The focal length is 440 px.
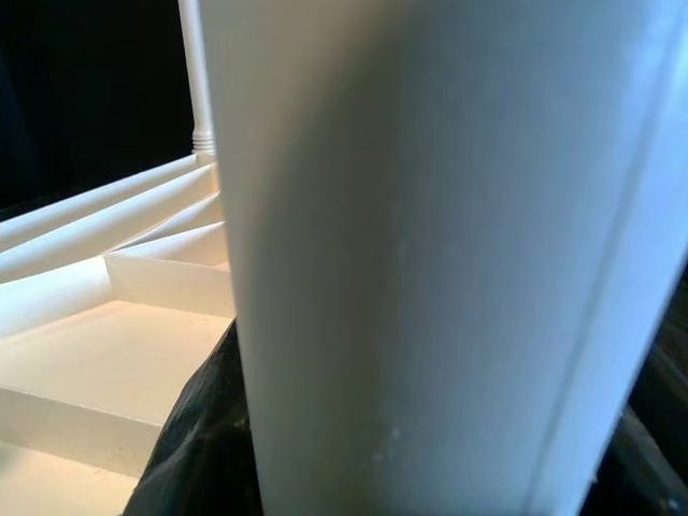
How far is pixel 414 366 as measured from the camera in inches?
2.10

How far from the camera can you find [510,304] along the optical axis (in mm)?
50

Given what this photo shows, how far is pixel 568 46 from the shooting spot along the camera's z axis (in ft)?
0.131

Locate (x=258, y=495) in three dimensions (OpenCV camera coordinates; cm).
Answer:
(-1.3, 3.6, 6.5)

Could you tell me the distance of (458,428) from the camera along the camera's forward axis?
0.056 metres

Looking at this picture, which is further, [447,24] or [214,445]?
[214,445]

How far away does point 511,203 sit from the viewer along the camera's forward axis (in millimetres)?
46

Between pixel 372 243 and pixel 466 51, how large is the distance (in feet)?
0.069

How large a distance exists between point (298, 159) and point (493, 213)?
22mm

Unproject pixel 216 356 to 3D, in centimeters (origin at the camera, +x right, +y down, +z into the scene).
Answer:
(-2.0, 1.6, 6.9)

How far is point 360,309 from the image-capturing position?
0.051 m

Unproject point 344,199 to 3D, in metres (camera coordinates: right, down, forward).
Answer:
(0.000, -0.006, 0.047)

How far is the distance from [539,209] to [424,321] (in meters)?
0.018

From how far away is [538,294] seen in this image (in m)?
0.049

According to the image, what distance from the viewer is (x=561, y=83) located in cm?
4.1

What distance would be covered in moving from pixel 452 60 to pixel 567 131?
0.045 feet

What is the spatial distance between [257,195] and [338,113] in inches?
0.56

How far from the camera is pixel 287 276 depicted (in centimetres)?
5.3
